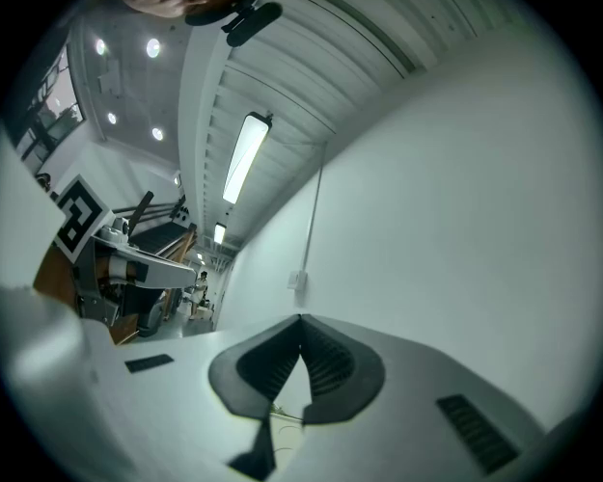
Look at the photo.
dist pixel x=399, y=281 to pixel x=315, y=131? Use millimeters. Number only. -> 1409
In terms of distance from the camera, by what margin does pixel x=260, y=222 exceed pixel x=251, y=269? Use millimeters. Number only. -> 748
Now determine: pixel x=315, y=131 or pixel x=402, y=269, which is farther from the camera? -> pixel x=315, y=131
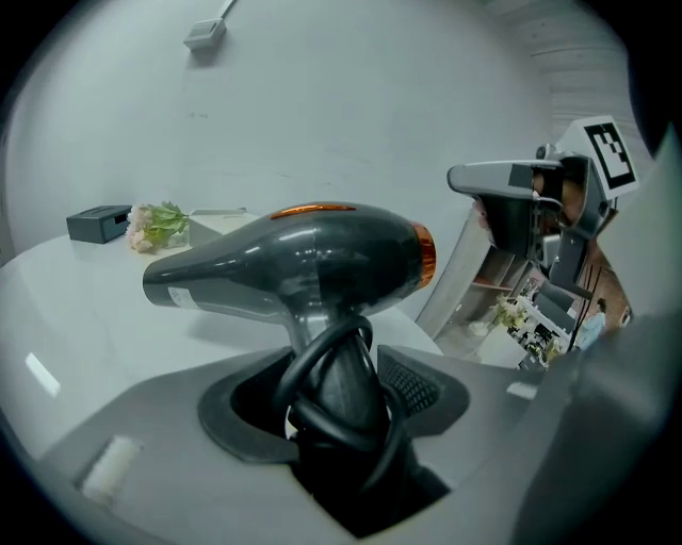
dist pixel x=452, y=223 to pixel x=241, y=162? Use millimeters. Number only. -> 718
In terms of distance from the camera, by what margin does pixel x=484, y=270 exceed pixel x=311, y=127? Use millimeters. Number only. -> 309
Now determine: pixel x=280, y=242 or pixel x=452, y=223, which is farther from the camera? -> pixel x=452, y=223
